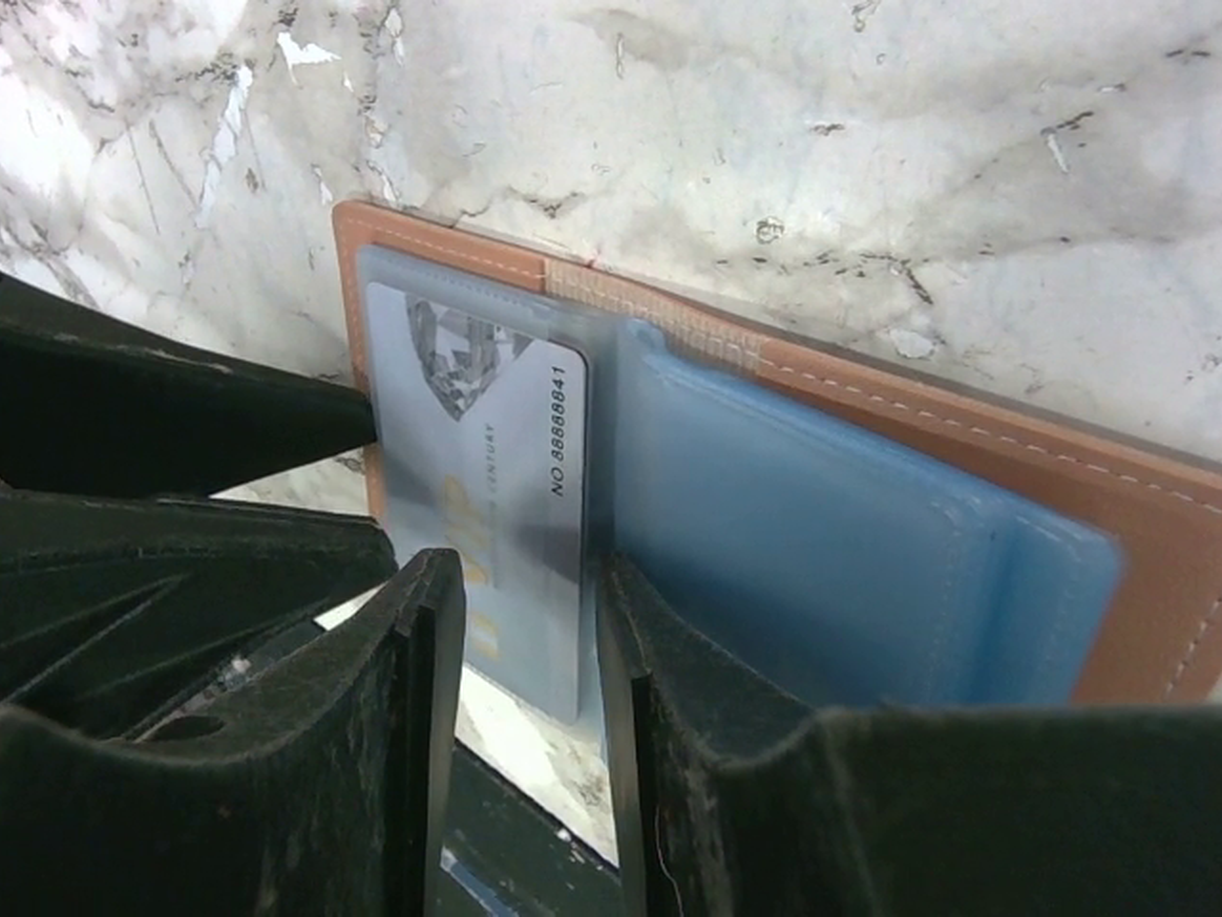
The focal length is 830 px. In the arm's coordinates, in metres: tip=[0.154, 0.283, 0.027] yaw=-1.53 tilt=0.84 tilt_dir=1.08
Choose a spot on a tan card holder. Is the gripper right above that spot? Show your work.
Tan card holder: pixel (1201, 526)
Where the gripper would land: (564, 547)
Error right in the picture ≈ 0.088 m
Error up in the picture ≈ 0.039 m
Picture right, in the arm's axes = (cos(yaw), sin(yaw)) = (cos(-1.53), sin(-1.53)) = (0.041, -0.999)
Picture up, in the arm's axes = (-sin(yaw), cos(yaw)) = (0.999, 0.041)
Move = error right × picture right + error up × picture up = 0.088 × (0.041, -0.999) + 0.039 × (0.999, 0.041) = (0.043, -0.086) m
Goal = tip + move = (0.154, 0.283) + (0.043, -0.086) = (0.197, 0.197) m
Distance to move = √(0.043² + (-0.086)²) = 0.096 m
Lined up (within 0.02 m)? 0.096 ≥ 0.02, so no
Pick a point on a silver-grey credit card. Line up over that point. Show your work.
Silver-grey credit card: pixel (476, 383)
Where the gripper would land: (564, 547)
Error right in the picture ≈ -0.019 m
Error up in the picture ≈ 0.028 m
Picture right, in the arm's axes = (cos(yaw), sin(yaw)) = (cos(-1.53), sin(-1.53)) = (0.041, -0.999)
Picture up, in the arm's axes = (-sin(yaw), cos(yaw)) = (0.999, 0.041)
Move = error right × picture right + error up × picture up = -0.019 × (0.041, -0.999) + 0.028 × (0.999, 0.041) = (0.027, 0.020) m
Goal = tip + move = (0.154, 0.283) + (0.027, 0.020) = (0.181, 0.303) m
Distance to move = √(0.027² + 0.020²) = 0.034 m
Lined up to begin with (within 0.02 m)? 0.034 ≥ 0.02, so no
